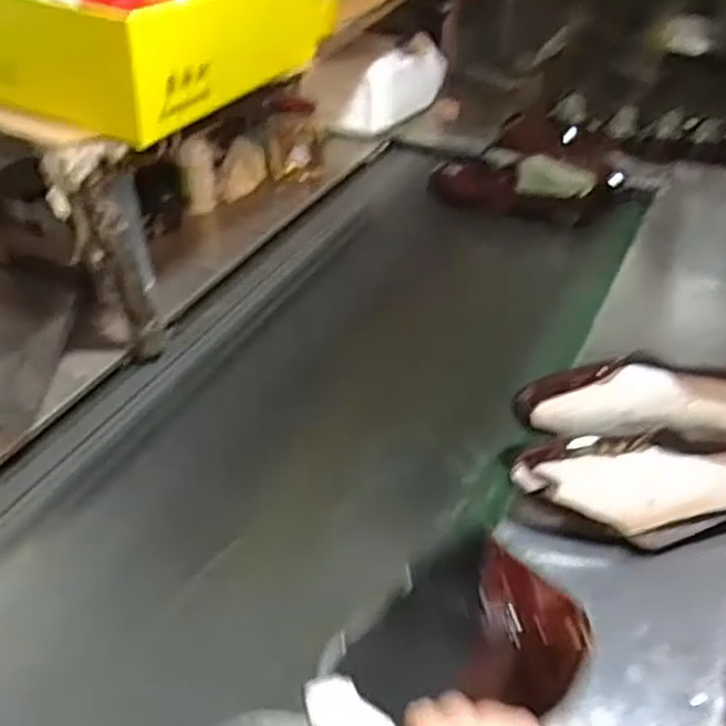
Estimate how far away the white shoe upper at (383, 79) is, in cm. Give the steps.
Edge pixels: (318, 119), (438, 47)
True size ~ 25.2 cm
Apparent size = sqrt((438 - 318)**2 + (119 - 47)**2) = 140 px
Focal length ~ 820 px
Depth = focal length * true size / apparent size = 820 * 25.2 / 140 = 147.6 cm
